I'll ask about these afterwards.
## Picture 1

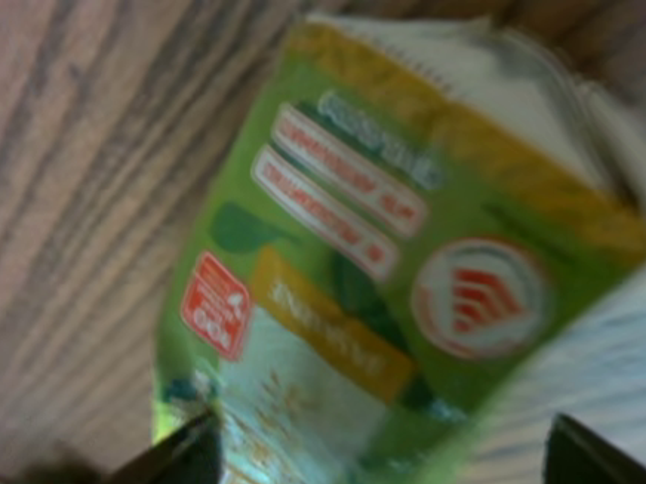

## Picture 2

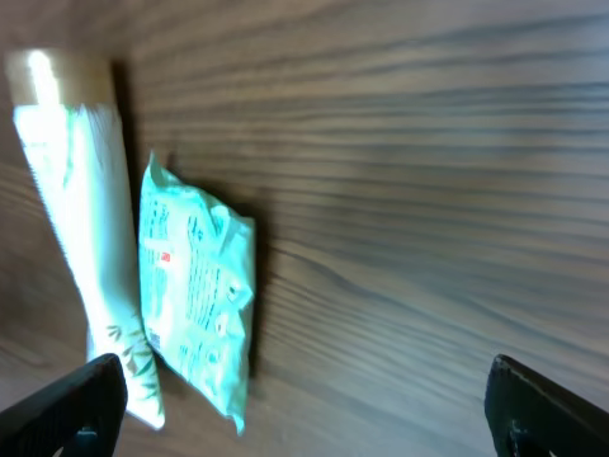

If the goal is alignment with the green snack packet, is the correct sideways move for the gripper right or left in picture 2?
Left
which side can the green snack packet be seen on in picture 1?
Right
